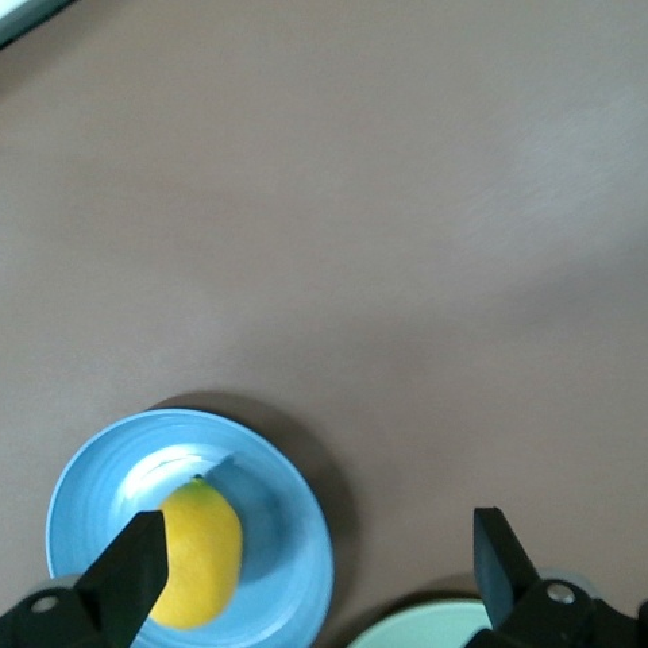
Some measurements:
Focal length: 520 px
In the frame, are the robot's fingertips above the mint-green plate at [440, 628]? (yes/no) yes
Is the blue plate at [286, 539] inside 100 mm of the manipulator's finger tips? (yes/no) no
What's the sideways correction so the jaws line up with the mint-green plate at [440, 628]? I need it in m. right by 0.068 m
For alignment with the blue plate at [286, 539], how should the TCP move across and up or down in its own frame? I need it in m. left by 0.033 m and down by 0.102 m
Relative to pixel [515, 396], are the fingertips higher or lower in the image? lower
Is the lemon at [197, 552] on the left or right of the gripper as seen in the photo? left
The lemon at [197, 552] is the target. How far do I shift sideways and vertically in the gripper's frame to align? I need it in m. left by 0.078 m and down by 0.084 m
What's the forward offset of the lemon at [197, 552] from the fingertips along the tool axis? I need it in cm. 12.3 cm
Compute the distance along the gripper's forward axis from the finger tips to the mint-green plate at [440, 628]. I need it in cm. 15.7 cm
